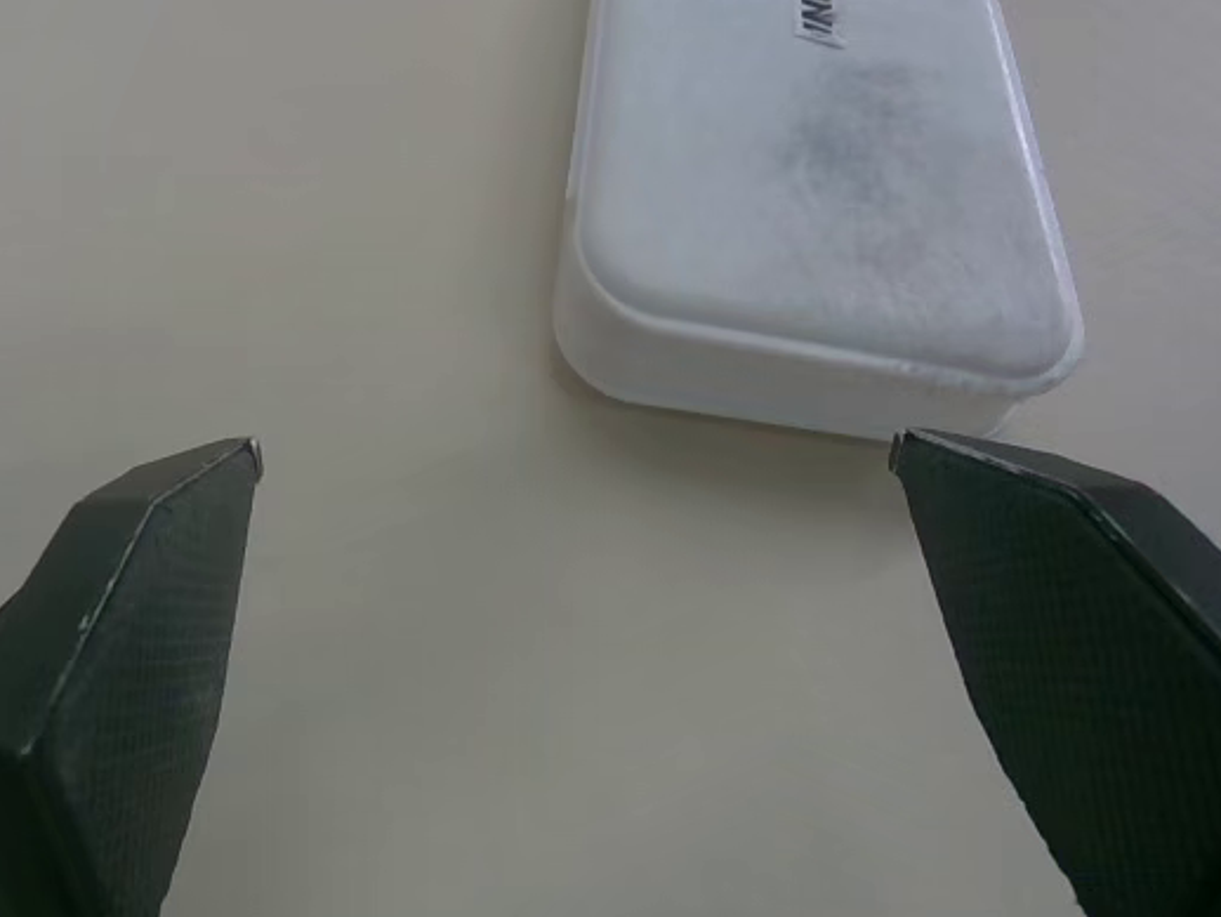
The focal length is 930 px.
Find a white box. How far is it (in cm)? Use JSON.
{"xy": [812, 241], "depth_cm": 14.4}
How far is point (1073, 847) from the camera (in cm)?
7.1
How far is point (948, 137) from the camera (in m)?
0.16
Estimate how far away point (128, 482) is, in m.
0.08
